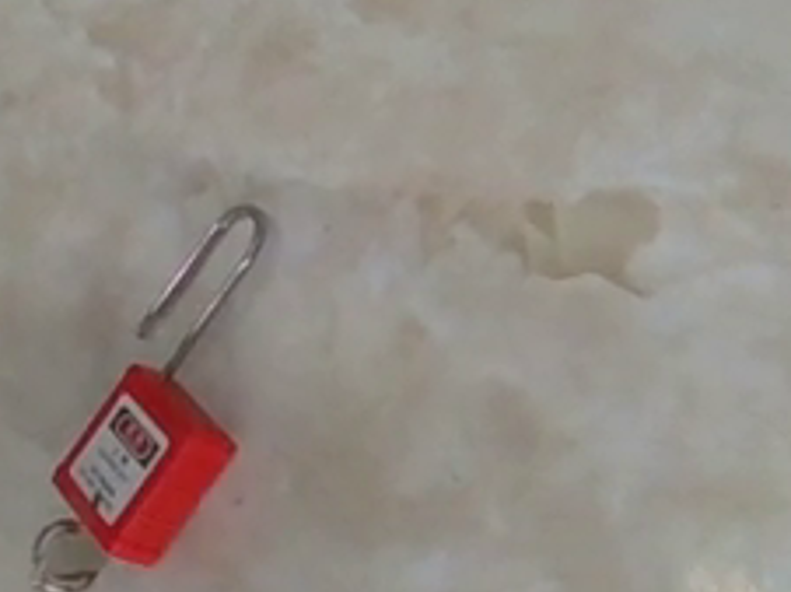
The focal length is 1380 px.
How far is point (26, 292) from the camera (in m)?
0.494
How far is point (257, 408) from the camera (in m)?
0.407
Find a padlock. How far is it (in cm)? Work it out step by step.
Position in the image: (134, 474)
Edge pixels: (118, 381), (233, 448)
Apparent size = sqrt((233 - 118)^2 + (448 - 381)^2) = 133 px
Real size: about 4.1 cm
Depth = focal length * real size / apparent size = 1380 * 4.1 / 133 = 42.5 cm
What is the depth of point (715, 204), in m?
0.339
